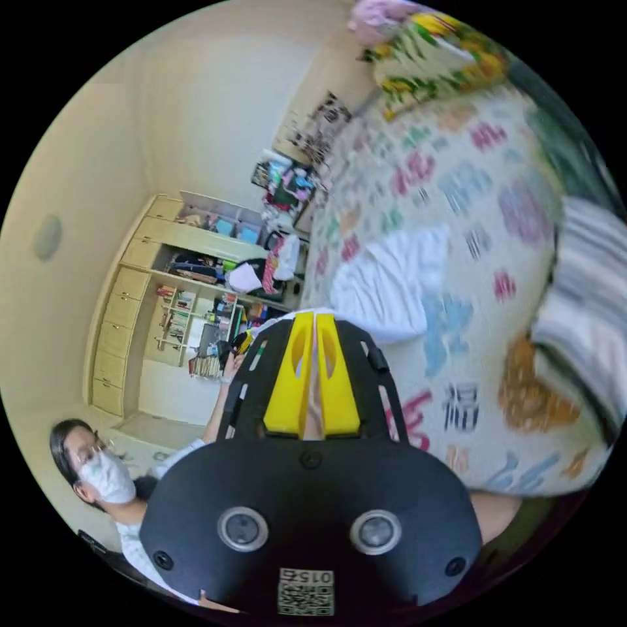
(1) Guess how far the surface at (210,223) is from the lens.
Options: 1.36 m | 0.68 m | 2.71 m
Solution: 2.71 m
(2) Would you say the surface at (205,337) sits under 1.2 m away from the camera?
Options: No | Yes
Solution: No
(3) Which is more close to camera, the surface at (317,169) or the surface at (200,373)?
Options: the surface at (200,373) | the surface at (317,169)
Solution: the surface at (317,169)
(4) What's the z-distance of the surface at (462,226) from the camera?
Options: 0.32 m | 0.67 m | 1.40 m
Solution: 0.32 m
